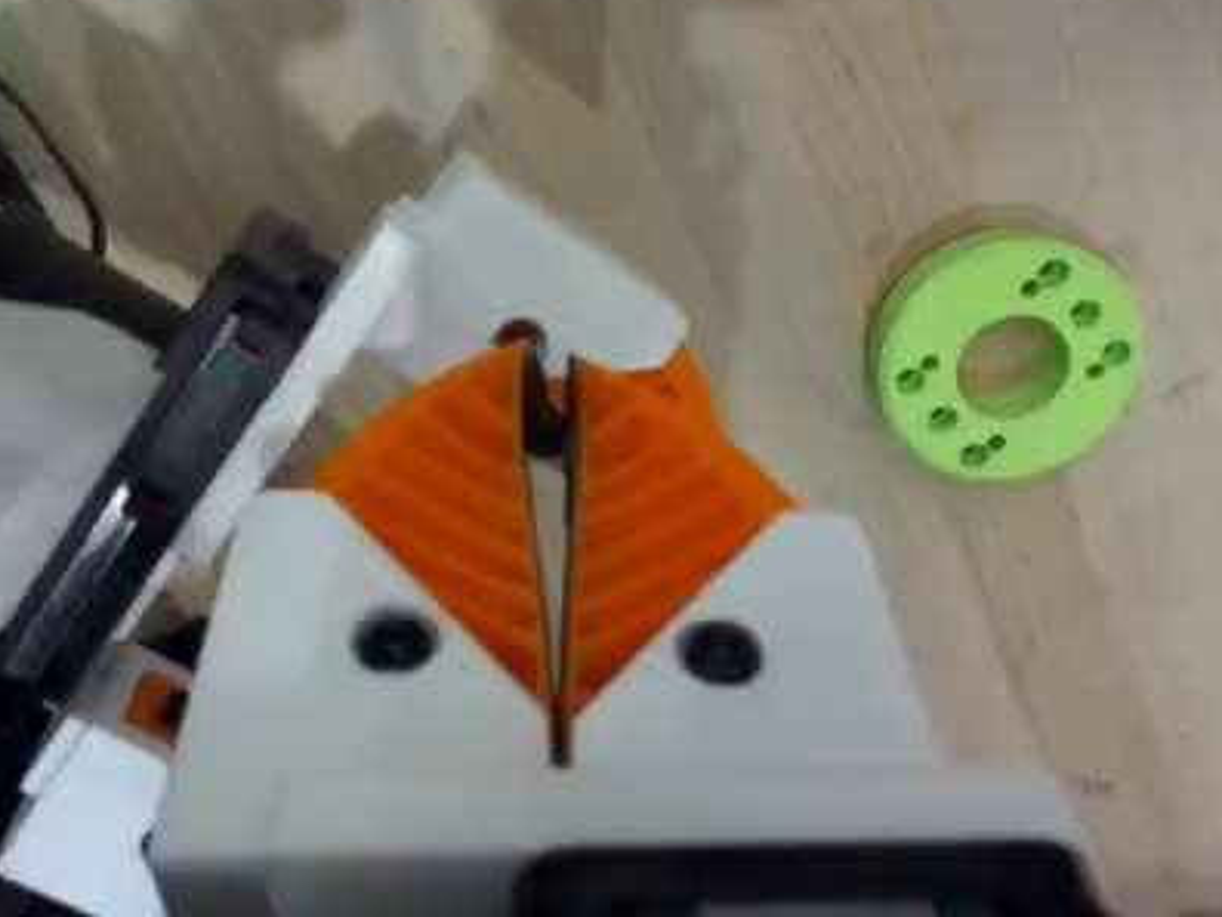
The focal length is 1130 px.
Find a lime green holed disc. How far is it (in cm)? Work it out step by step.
Pixel: (1010, 328)
Edges: (911, 448), (1100, 258)
Apparent span = √((1100 - 911)² + (448 - 258)²) = 268 px
Physical span ≈ 8.7 cm
Distance = focal length · physical span / apparent span = 1130 · 8.7 / 268 = 36.7 cm
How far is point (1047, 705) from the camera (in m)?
0.451
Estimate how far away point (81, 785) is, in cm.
22.6
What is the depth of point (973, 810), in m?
0.096
